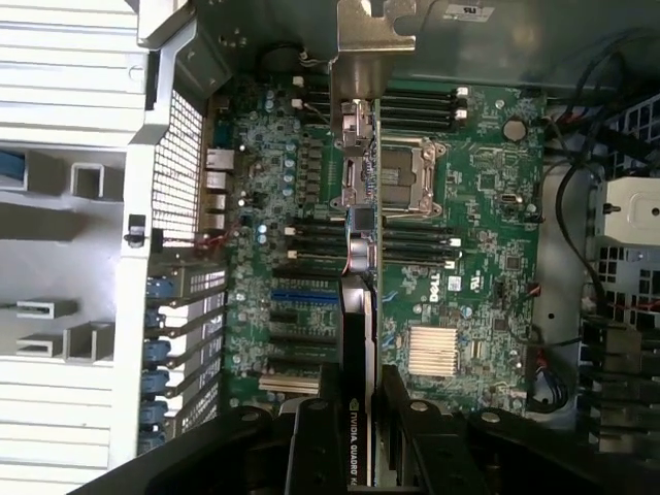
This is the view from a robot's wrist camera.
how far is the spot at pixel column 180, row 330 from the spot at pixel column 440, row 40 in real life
Around 28.4 cm
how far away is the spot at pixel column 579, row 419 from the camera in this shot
Around 32.7 cm
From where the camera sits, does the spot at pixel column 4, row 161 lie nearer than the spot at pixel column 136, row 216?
No
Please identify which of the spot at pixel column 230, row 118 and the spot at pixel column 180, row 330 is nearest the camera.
The spot at pixel column 180, row 330
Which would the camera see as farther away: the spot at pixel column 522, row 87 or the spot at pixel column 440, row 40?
The spot at pixel column 522, row 87
